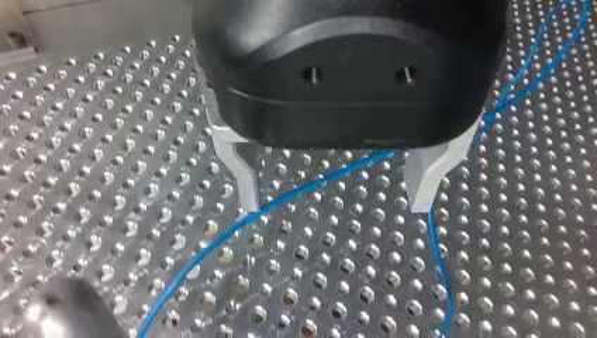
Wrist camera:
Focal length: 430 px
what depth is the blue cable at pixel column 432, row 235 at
28 centimeters, roughly.

